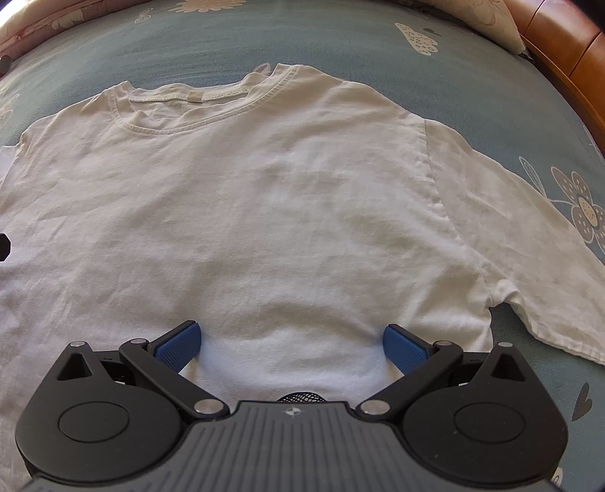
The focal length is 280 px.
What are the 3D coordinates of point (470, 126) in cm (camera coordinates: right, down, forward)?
(18.8, -14.0, 22.8)

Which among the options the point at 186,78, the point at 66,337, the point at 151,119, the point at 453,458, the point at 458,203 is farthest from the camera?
the point at 186,78

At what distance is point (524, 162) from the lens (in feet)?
0.726

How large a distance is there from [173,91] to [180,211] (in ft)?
0.466

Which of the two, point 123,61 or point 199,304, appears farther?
point 123,61

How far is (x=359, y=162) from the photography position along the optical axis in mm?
189

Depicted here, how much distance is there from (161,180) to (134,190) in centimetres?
2.1

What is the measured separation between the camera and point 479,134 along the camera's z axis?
225 mm

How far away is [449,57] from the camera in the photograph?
302 mm

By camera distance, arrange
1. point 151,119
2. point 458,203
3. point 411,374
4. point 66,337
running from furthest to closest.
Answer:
1. point 151,119
2. point 458,203
3. point 66,337
4. point 411,374

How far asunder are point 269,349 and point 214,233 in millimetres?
74

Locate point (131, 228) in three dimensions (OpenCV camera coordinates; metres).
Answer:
(-0.104, -0.021, 0.161)

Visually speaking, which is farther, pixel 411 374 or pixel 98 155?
pixel 98 155

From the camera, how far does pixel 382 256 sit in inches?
6.29

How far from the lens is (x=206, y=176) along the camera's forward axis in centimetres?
17.9

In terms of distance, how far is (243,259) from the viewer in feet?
0.512

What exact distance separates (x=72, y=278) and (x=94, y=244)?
2.8cm

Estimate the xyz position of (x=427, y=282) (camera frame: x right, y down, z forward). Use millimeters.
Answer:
(80, 13, 153)

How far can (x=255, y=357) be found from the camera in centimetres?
13.6

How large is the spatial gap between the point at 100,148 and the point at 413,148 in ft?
0.869

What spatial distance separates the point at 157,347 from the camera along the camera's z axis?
91mm

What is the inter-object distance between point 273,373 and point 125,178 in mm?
170

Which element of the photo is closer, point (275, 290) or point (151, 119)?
point (275, 290)
